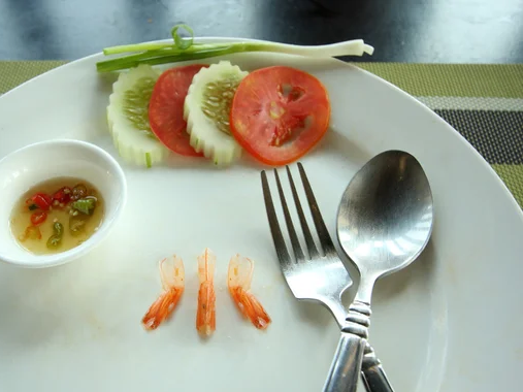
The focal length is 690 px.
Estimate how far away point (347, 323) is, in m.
0.267
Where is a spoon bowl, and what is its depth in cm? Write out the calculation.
Location: (386, 215)
Endpoints: (368, 301), (401, 152)
Span in pixels = √((401 - 368)² + (301 - 152)²) = 153 px
Physical span ≈ 6.7 cm
Distance = focal length × physical span / span in pixels = 690 × 6.7 / 153 = 30.2 cm
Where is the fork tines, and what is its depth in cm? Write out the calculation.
Location: (289, 221)
Endpoints: (275, 169), (308, 257)
Span in pixels = √((308 - 275)² + (257 - 169)²) = 94 px
Physical span ≈ 4.1 cm
Distance = focal length × physical span / span in pixels = 690 × 4.1 / 94 = 30.1 cm
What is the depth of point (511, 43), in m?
0.420
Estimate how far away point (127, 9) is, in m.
0.460
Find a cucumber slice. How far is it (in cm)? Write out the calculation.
Location: (213, 111)
Endpoints: (214, 64), (214, 162)
Span in pixels = 162 - 64 = 98 px
Physical span ≈ 4.8 cm
Distance = focal length × physical span / span in pixels = 690 × 4.8 / 98 = 33.8 cm
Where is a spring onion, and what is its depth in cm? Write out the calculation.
Location: (216, 50)
Endpoints: (104, 54), (370, 45)
Span in pixels = √((370 - 104)² + (54 - 45)²) = 266 px
Physical span ≈ 13.7 cm
Distance = focal length × physical span / span in pixels = 690 × 13.7 / 266 = 35.5 cm
